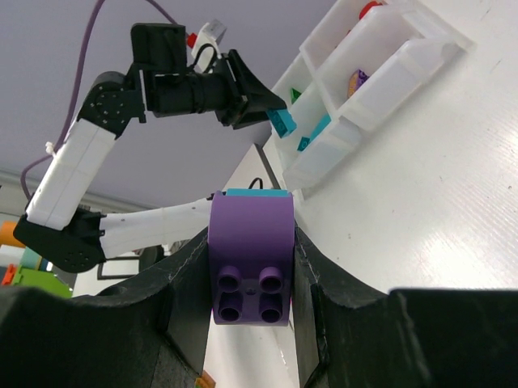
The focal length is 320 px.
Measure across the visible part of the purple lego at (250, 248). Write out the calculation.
Actual size ≈ 5.3 cm
Endpoints: (249, 323), (252, 196)
Size in the image = √((252 − 249)² + (323 − 196)²) = 127 px
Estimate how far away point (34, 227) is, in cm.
45.0
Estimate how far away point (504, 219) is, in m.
0.333
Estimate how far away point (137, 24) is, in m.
0.383
